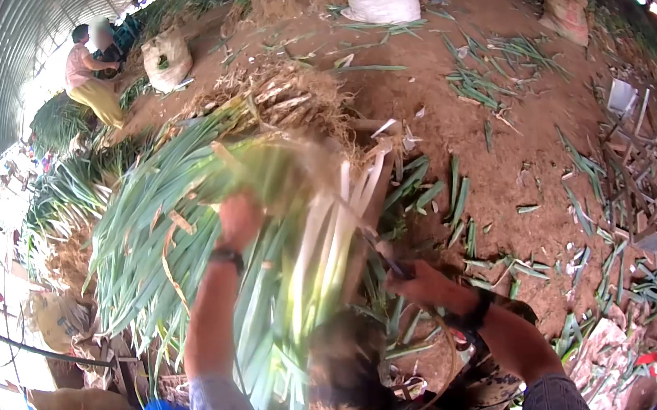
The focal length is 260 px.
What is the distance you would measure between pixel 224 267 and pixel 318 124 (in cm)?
52.8

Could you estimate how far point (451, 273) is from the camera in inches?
31.50

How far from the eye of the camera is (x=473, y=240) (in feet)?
2.70

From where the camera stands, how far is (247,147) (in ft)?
2.02

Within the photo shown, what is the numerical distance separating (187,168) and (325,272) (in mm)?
428

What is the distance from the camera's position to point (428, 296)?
0.37 meters

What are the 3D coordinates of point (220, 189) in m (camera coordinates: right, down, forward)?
(-0.264, -0.036, 0.590)

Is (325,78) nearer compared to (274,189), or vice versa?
(274,189)

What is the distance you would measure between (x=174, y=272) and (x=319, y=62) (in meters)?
1.44

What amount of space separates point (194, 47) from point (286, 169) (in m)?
2.84

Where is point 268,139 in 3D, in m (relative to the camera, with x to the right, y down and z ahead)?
(-0.154, -0.169, 0.634)

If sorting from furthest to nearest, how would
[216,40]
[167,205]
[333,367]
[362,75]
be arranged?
[216,40], [362,75], [167,205], [333,367]

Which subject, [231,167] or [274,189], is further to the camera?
[274,189]

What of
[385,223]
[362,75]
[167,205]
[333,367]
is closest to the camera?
[333,367]

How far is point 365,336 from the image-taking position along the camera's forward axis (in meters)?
0.41

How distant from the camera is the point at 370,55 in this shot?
1.35m

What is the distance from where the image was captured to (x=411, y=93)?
1.17m

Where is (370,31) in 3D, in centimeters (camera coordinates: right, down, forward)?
(29.8, -120.3, 146.9)

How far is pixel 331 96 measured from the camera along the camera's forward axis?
78.3cm

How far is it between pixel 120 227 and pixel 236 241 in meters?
0.37

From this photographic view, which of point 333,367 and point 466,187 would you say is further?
point 466,187

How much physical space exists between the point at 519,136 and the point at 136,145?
264.6cm

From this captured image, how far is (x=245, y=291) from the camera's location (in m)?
0.56
